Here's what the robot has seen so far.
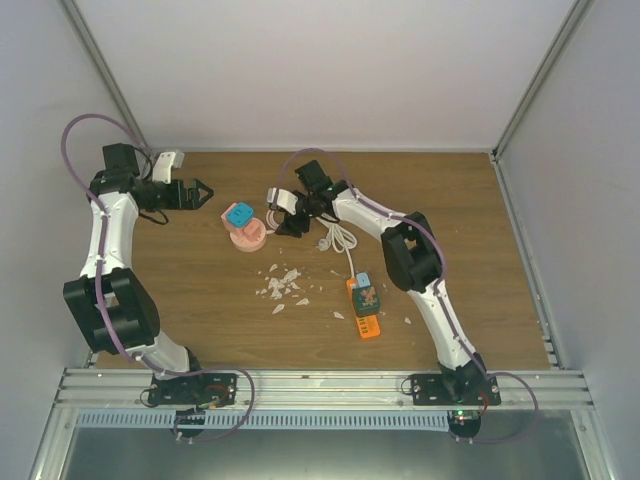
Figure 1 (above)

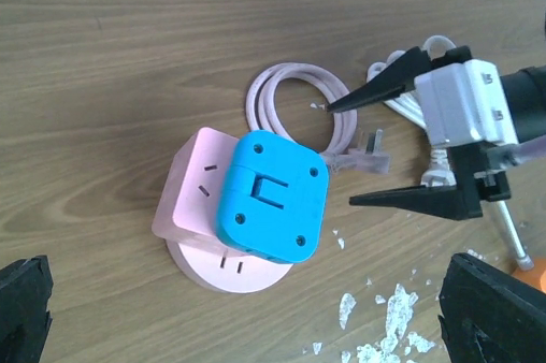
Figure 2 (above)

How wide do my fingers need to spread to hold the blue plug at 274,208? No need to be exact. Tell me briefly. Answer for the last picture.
Around 6 cm across.
